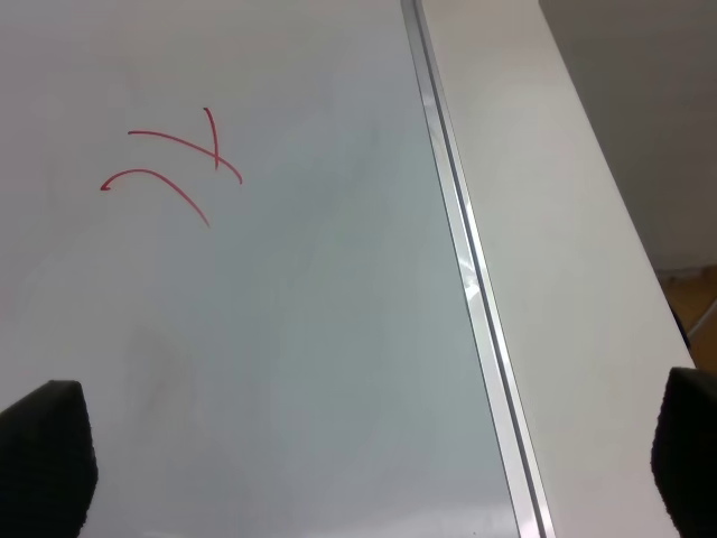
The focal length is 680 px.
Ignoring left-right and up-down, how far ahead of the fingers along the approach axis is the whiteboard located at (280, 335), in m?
About 0.27 m, forward only.
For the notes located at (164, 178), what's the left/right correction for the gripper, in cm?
13 cm left, approximately.
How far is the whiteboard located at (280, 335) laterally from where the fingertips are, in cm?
4 cm left, approximately.
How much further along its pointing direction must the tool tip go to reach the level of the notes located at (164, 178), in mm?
The notes located at (164, 178): 395 mm.
